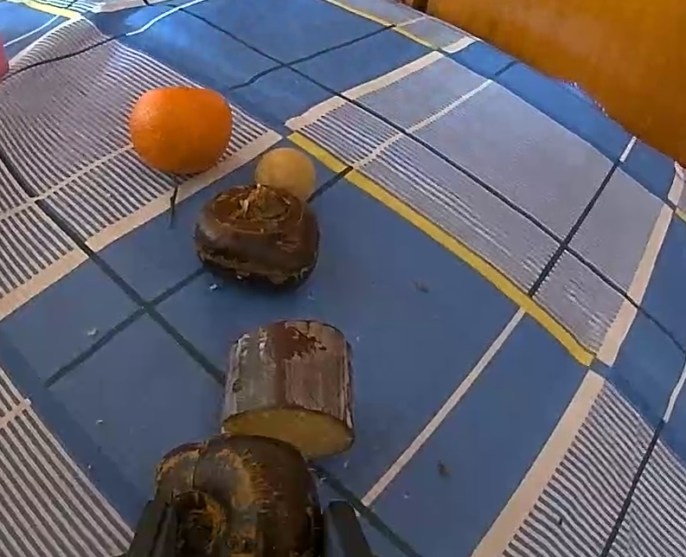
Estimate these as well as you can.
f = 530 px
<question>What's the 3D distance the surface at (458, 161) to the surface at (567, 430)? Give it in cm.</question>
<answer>13.9</answer>
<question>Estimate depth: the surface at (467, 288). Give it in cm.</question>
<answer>20.6</answer>
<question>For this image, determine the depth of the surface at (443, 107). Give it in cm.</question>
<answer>28.8</answer>
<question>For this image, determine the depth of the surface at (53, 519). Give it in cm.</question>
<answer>12.1</answer>
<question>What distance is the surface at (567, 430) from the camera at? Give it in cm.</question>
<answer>17.6</answer>
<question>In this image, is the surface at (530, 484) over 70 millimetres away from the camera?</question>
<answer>yes</answer>
